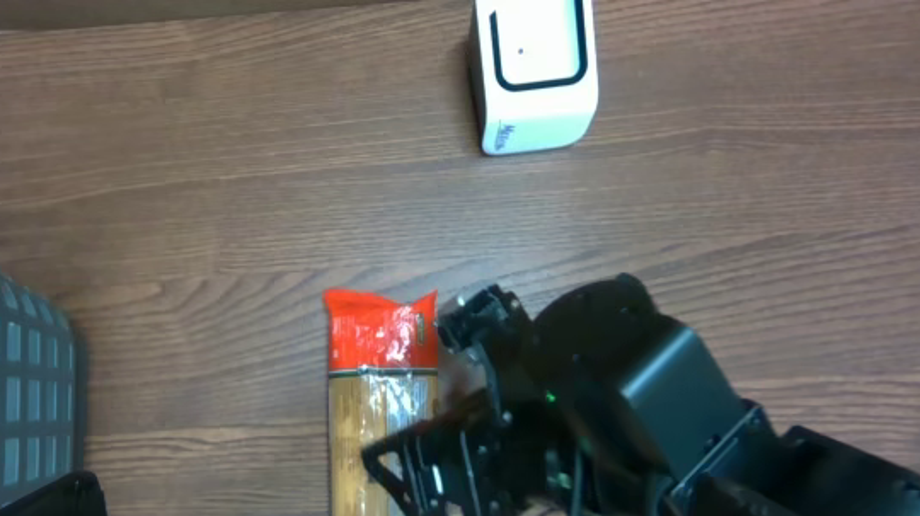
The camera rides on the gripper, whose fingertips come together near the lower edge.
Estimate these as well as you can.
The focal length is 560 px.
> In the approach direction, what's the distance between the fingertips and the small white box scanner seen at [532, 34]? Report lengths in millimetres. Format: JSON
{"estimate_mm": 405}
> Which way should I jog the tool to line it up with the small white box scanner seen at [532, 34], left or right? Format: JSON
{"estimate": "right"}
